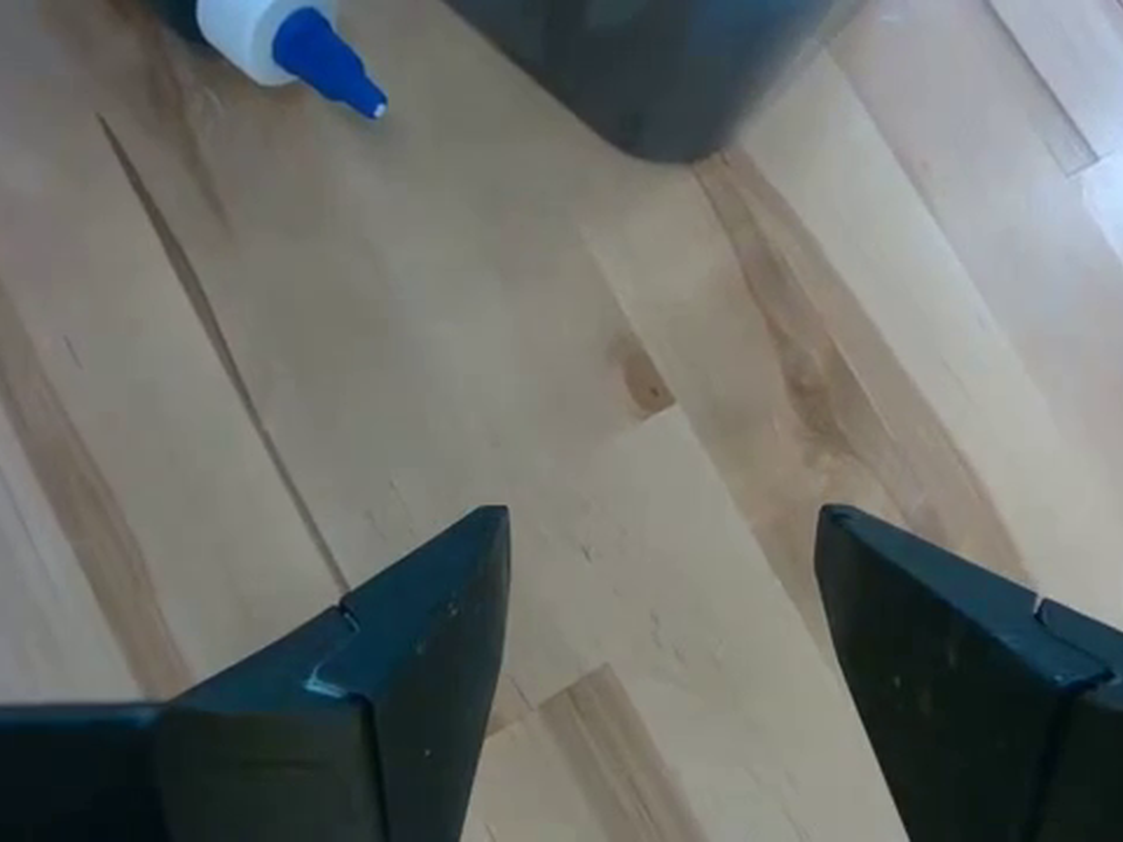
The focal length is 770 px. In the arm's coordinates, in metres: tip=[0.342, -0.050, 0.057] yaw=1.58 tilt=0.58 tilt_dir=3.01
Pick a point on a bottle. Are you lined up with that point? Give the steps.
Bottle: at (277, 38)
Going straight down, the gripper lands at: (631, 564)
Gap right in the image ≈ -0.079 m
Gap up in the image ≈ 0.109 m
Image right, in the arm's axes = (cos(yaw), sin(yaw)) = (cos(1.58), sin(1.58)) = (-0.009, 1.000)
Image up, in the arm's axes = (-sin(yaw), cos(yaw)) = (-1.000, -0.009)
Move = gap right × image right + gap up × image up = -0.079 × (-0.009, 1.000) + 0.109 × (-1.000, -0.009) = (-0.108, -0.080) m
Goal = tip + move = (0.342, -0.050) + (-0.108, -0.080) = (0.234, -0.130) m
Distance to move = √((-0.108)² + (-0.080)²) = 0.134 m
Lined up (within 0.02 m)? 0.134 ≥ 0.02, so no
